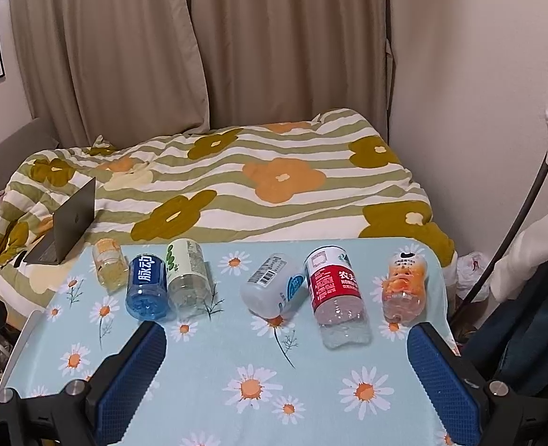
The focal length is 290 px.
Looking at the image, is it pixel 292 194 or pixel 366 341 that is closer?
pixel 366 341

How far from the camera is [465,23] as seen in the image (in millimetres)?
598

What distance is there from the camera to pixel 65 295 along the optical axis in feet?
1.452

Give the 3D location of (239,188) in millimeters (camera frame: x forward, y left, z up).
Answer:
(949, 115, 113)

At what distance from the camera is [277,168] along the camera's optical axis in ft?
3.525

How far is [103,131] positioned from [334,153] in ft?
4.813

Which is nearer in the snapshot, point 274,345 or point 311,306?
point 274,345

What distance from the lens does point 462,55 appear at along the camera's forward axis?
67.1cm

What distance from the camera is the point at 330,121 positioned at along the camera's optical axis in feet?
4.436

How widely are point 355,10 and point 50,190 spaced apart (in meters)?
1.719

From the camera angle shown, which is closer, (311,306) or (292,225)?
(311,306)

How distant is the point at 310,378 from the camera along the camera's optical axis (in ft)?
1.009

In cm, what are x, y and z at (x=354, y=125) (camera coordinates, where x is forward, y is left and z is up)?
(127.3, -37.1, 45.9)

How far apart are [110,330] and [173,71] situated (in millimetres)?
1384

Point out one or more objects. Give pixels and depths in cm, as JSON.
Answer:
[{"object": "table", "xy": [317, 418], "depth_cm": 26.6}]

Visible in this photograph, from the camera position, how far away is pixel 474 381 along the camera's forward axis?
63mm

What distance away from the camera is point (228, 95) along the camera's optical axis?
1.498 meters

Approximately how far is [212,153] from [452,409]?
1.282 metres
